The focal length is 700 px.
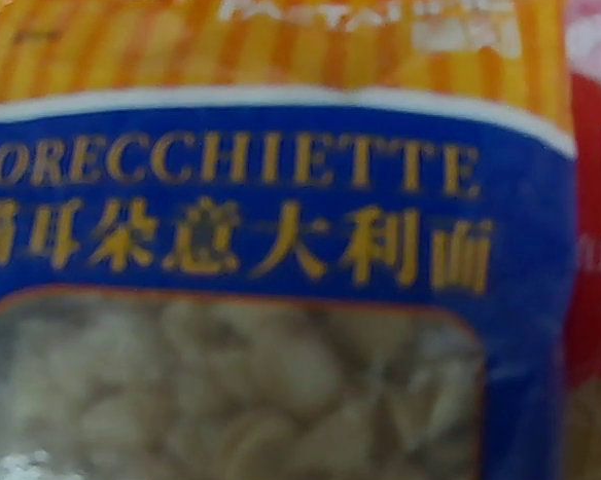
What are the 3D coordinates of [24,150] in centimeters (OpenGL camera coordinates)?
(-6.8, 2.3, -16.1)

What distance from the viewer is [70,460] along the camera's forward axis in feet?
0.453

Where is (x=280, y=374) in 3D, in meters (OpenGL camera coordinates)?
(-0.004, -0.027, -0.140)

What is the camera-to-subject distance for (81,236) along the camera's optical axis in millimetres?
151

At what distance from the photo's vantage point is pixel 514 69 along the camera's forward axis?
161 mm

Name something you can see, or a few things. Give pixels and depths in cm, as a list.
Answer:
- blue bag (220, 437): 13.8 cm

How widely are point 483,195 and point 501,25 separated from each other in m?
0.050

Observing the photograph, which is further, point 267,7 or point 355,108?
point 267,7

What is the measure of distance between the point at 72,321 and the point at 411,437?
7.7cm

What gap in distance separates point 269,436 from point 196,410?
16 mm

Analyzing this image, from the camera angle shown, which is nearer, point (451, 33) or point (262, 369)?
point (262, 369)

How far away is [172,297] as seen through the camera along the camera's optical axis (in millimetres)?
145

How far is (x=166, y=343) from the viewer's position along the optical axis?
14.3cm

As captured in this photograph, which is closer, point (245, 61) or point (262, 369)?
point (262, 369)

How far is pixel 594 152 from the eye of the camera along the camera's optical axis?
0.713 ft

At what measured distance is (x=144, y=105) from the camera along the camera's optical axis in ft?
0.521

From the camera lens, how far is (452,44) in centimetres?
16.3
